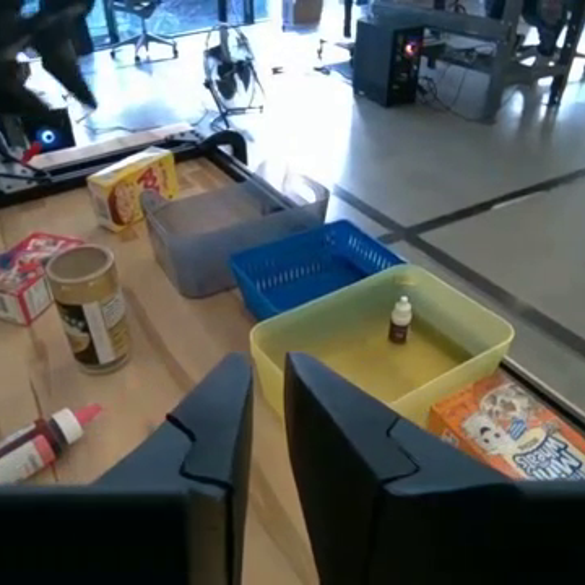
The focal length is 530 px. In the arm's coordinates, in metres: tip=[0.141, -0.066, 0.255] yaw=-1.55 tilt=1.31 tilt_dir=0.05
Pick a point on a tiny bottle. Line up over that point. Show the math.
Tiny bottle: at (402, 317)
Spot straight below the gripper: below the image
Offset right in the image ≈ 0.127 m
Offset up in the image ≈ 0.301 m
Image right, in the arm's axes = (cos(yaw), sin(yaw)) = (cos(-1.55), sin(-1.55)) = (0.021, -1.000)
Image up, in the arm's axes = (-sin(yaw), cos(yaw)) = (1.000, 0.021)
Move = offset right × image right + offset up × image up = 0.127 × (0.021, -1.000) + 0.301 × (1.000, 0.021) = (0.304, -0.121) m
Target = tip + move = (0.141, -0.066) + (0.304, -0.121) = (0.445, -0.187) m
Distance to move = √(0.304² + (-0.121)²) = 0.327 m
Already lined up (within 0.02 m)? 0.327 ≥ 0.02, so no
